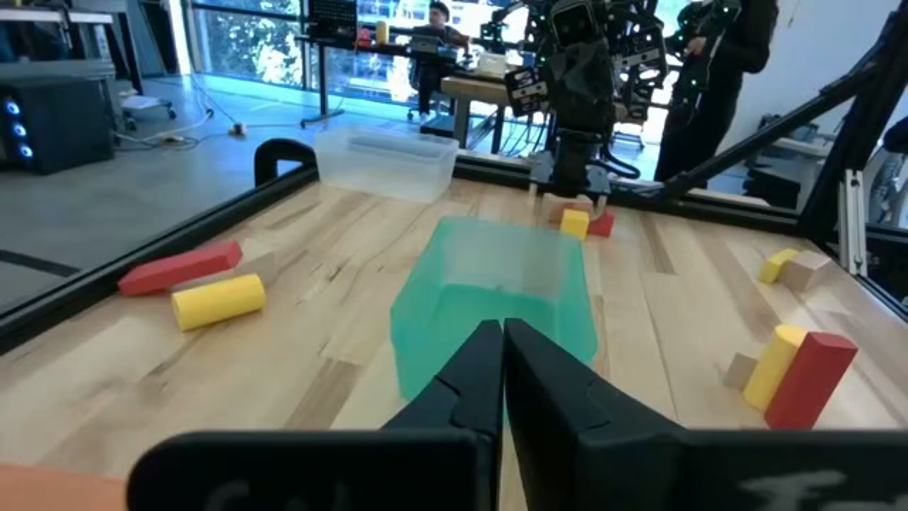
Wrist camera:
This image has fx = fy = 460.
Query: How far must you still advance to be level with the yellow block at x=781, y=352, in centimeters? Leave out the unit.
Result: 17.8
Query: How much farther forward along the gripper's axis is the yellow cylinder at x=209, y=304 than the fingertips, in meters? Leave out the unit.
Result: 0.212
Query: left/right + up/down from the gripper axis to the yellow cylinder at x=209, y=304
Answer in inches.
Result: 7.8 left, then 3.6 down
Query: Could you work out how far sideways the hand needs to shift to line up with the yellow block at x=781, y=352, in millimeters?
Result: 212 right
